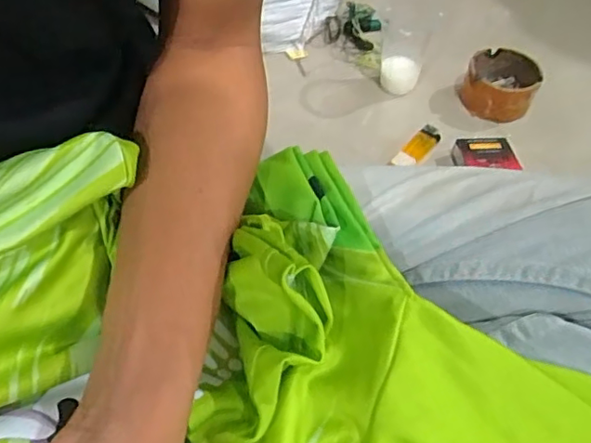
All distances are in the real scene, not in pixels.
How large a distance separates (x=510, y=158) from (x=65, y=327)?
46.3cm

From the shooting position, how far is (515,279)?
12.50 inches

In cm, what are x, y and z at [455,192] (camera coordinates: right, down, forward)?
(9.8, -1.8, 36.2)

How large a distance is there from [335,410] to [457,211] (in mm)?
137

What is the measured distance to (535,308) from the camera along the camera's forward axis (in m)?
0.316

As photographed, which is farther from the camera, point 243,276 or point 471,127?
point 471,127

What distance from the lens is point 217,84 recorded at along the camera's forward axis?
336mm

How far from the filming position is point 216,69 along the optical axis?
339 mm

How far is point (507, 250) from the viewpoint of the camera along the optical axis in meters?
0.324

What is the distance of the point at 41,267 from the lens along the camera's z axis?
286 mm

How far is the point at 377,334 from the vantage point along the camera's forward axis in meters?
0.296

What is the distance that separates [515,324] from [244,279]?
0.147 metres

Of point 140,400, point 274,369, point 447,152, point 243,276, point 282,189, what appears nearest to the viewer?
point 140,400

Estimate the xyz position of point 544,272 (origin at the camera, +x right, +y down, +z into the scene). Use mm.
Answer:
(130, 27, 311)

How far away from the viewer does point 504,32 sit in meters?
1.114

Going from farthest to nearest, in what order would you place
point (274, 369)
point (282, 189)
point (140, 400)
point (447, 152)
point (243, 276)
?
point (447, 152) → point (282, 189) → point (243, 276) → point (274, 369) → point (140, 400)

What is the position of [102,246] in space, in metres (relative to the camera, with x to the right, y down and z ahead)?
(-0.107, 0.014, 0.320)

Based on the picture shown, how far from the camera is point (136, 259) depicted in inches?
11.21

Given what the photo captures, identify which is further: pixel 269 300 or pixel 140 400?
pixel 269 300

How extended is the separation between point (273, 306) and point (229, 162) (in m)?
0.081

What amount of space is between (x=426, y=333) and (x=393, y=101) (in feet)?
1.494

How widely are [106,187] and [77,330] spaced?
7.7 centimetres

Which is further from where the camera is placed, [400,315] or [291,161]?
[291,161]
